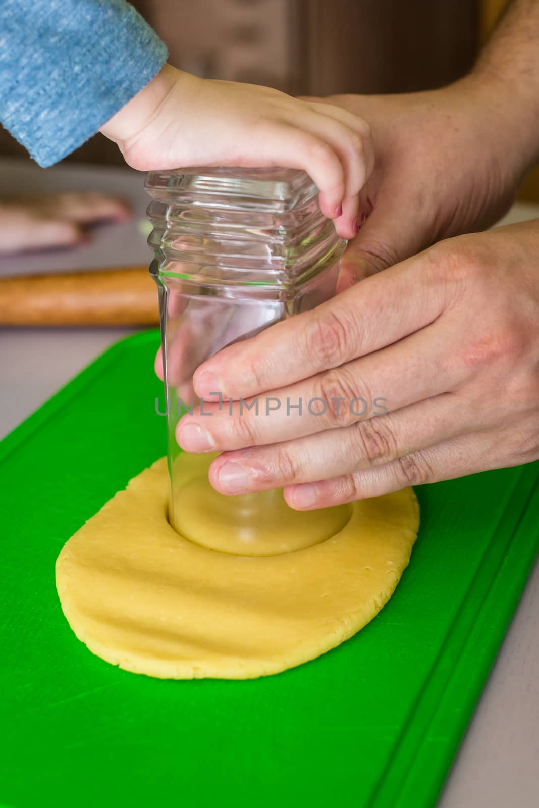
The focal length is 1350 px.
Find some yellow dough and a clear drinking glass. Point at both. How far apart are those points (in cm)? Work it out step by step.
Yellow dough: at (221, 589), depth ≈ 51.4 cm
Clear drinking glass: at (223, 304), depth ≈ 50.3 cm
Offset in the image plane ≈ 10.7 cm
Depth offset = 51.4 - 50.3 = 1.1 cm
Distance = √(offset in the image plane² + depth offset²) = √(10.7² + 1.1²) = 10.8 cm
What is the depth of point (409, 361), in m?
0.482
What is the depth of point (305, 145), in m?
0.456
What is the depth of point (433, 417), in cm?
49.7
